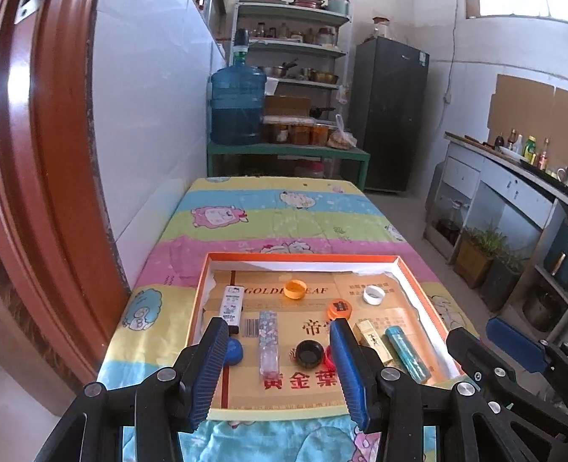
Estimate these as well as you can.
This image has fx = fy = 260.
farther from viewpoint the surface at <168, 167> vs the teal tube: The surface at <168, 167>
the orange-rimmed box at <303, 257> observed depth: 38.1 cm
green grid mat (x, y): Green grid mat not visible
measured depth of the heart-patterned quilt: No heart-patterned quilt in this image
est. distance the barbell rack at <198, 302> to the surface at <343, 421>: Barbell rack not found
